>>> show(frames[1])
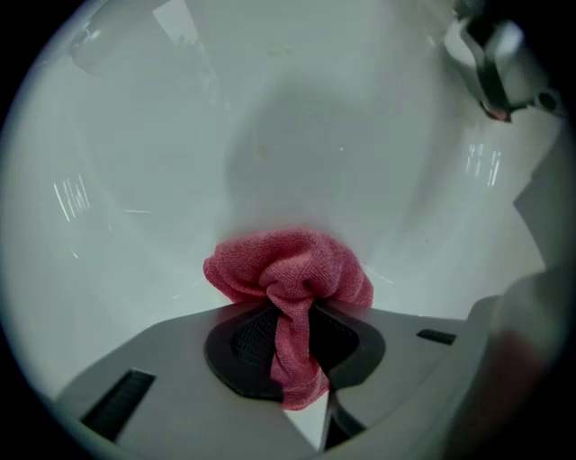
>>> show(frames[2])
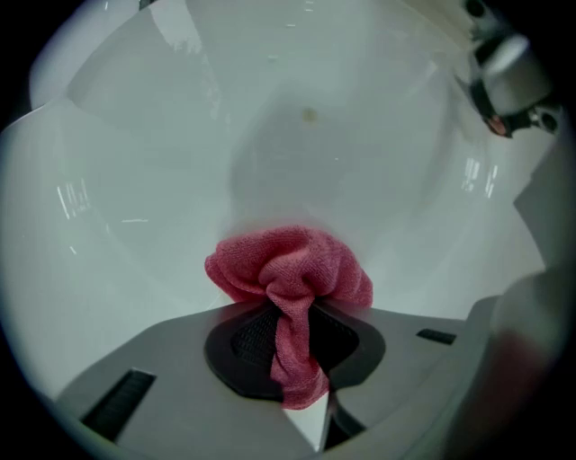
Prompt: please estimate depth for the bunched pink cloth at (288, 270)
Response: About 80 mm.

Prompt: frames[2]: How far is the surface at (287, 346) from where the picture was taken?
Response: About 89 mm.

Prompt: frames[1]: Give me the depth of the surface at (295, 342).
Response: About 90 mm.

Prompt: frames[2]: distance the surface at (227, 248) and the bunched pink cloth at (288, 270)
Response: About 47 mm.

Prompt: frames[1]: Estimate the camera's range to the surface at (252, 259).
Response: About 89 mm.

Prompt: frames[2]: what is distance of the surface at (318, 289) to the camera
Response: About 87 mm.

